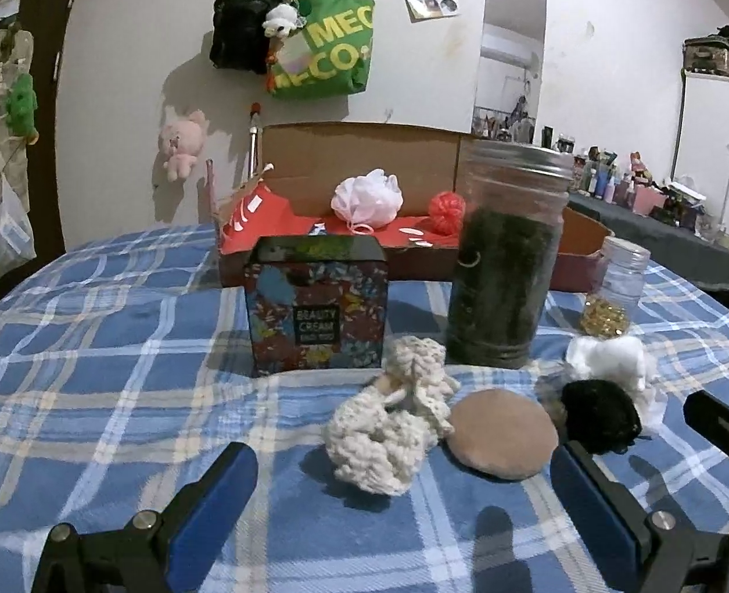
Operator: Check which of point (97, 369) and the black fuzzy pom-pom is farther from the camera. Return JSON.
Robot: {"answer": "point (97, 369)"}
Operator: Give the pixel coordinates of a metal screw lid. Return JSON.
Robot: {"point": [522, 158]}
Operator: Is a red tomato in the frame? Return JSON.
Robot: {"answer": false}
